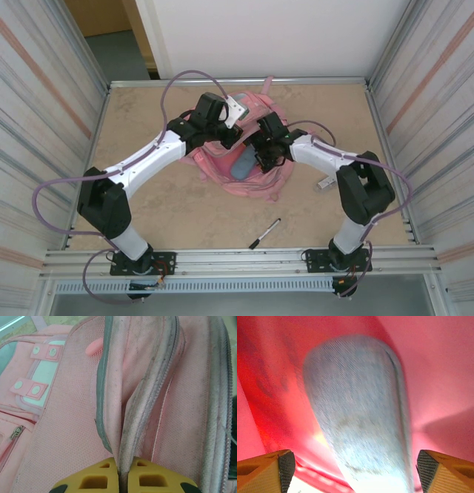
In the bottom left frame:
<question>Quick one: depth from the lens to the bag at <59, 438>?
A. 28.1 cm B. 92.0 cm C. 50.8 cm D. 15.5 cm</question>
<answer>D</answer>
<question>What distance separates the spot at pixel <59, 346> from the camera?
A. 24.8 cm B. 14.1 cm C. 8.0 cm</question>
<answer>A</answer>
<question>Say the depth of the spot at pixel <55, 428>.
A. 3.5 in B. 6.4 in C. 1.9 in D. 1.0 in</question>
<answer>B</answer>
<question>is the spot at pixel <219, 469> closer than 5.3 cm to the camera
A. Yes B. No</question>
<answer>B</answer>
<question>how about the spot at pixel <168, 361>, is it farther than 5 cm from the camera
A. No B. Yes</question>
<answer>B</answer>
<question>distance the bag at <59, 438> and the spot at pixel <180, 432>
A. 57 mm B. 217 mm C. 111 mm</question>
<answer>C</answer>
